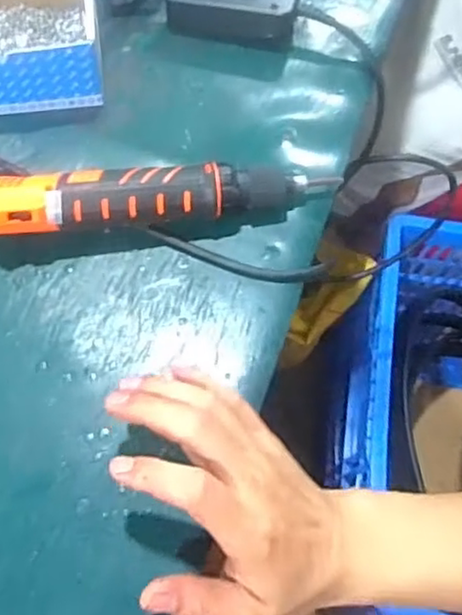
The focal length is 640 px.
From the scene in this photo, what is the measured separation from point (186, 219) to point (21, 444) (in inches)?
7.21

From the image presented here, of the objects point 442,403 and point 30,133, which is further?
point 442,403

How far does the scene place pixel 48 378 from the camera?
0.42 meters

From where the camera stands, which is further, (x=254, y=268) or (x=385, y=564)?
(x=254, y=268)

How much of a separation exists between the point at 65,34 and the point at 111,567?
40.4cm

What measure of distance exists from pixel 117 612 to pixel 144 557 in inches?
1.18

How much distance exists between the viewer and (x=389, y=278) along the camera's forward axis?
847 mm

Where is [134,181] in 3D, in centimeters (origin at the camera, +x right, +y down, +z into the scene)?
(-6.7, -8.8, 43.1)

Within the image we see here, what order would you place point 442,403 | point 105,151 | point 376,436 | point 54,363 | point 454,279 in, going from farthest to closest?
point 442,403 → point 454,279 → point 376,436 → point 105,151 → point 54,363

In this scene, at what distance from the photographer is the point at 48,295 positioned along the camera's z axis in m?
0.45

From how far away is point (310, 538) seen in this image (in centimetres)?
38.3

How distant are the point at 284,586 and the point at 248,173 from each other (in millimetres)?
252

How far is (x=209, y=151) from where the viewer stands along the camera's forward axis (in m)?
0.50

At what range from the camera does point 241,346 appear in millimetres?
443

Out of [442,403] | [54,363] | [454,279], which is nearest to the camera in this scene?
[54,363]

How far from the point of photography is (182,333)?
1.457ft

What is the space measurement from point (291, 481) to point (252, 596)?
0.06 metres

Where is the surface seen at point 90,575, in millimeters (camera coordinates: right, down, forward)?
(-82, 148, 385)

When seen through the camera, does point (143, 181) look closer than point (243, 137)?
Yes

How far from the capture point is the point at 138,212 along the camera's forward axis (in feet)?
1.44

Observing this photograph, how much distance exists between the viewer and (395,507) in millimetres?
421

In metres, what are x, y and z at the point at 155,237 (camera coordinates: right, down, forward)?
(-0.056, -0.052, 0.461)

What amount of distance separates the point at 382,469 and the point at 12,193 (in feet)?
1.78
